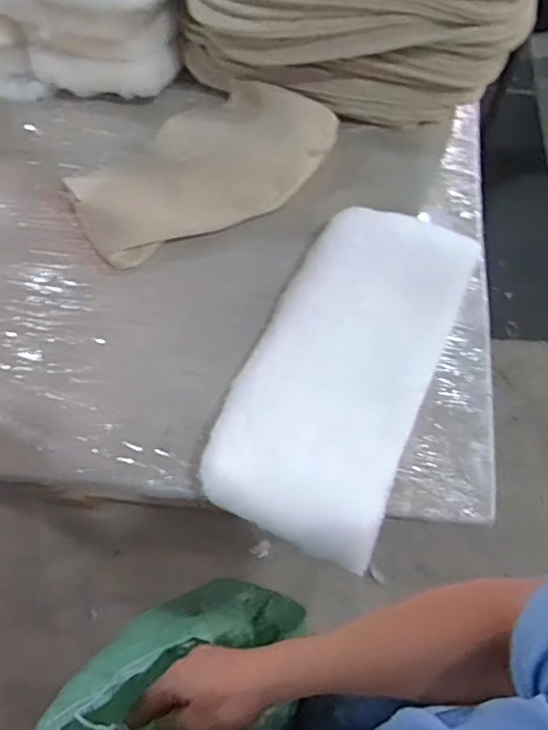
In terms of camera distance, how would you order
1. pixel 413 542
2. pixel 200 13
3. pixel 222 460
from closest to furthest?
pixel 222 460
pixel 200 13
pixel 413 542

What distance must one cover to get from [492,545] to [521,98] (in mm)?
1454

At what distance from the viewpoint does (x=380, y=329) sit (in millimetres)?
751

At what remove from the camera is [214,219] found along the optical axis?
2.964 ft

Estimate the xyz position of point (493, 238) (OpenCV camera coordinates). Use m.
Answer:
(0.635, -0.366, 1.740)

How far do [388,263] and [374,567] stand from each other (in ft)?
3.003

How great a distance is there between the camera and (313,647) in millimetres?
510

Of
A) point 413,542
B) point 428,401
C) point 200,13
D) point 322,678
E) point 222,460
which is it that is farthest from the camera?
point 413,542

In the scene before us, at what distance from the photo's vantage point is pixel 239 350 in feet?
2.748

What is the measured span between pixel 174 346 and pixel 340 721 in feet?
1.687

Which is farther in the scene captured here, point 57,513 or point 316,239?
point 57,513

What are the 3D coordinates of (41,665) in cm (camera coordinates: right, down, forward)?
(-53.6, 69.4, 139.6)

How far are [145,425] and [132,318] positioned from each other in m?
0.165

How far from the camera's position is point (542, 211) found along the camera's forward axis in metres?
1.789

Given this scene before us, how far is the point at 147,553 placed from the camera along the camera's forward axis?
1.481 m

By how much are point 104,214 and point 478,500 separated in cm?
65.0

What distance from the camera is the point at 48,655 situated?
4.603 ft

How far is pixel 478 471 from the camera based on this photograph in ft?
2.442

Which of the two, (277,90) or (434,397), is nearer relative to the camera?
(434,397)

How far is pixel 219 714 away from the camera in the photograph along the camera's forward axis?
0.521 m

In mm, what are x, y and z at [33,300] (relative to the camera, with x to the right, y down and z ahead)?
(-337, -90, 862)

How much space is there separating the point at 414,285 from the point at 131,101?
1.993 feet

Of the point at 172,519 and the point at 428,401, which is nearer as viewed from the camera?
the point at 428,401
